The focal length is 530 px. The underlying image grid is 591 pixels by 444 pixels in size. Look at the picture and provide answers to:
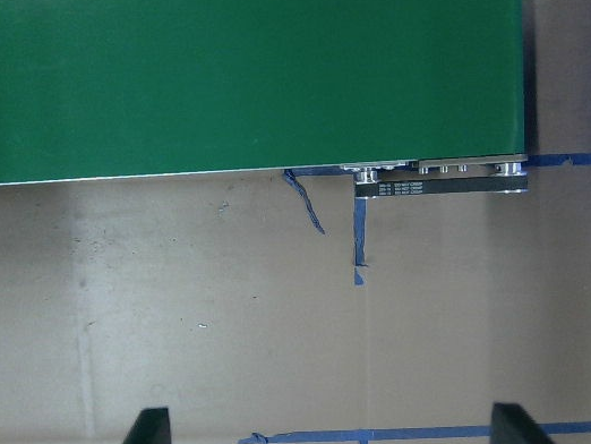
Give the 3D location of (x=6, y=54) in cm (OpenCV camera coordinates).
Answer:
(-20.9, -12.1, 37.8)

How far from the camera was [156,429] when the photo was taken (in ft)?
0.43

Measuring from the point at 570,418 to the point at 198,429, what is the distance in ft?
1.10

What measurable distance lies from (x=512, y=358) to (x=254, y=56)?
1.118 feet

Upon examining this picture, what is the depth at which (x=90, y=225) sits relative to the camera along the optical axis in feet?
1.50

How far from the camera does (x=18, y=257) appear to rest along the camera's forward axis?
1.514 ft

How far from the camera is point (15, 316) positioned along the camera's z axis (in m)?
0.47

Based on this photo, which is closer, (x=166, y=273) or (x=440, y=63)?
(x=440, y=63)

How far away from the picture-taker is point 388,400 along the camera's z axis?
1.557ft

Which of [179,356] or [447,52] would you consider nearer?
[447,52]

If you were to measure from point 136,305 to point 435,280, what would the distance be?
0.27 meters

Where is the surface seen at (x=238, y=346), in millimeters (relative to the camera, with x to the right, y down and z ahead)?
(-51, 111, 470)

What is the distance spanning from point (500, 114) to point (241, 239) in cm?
22.9

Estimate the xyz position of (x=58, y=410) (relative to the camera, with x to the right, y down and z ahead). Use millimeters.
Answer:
(-217, 172, 476)

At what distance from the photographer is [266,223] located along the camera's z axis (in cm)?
45.9

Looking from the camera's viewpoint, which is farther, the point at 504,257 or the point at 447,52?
the point at 504,257

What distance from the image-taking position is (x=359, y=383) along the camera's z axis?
473 millimetres

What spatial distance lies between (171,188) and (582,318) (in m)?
0.38

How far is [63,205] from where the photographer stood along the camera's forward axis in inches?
18.00

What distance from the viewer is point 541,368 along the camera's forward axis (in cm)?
47.2

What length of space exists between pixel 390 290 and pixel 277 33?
23.4 cm
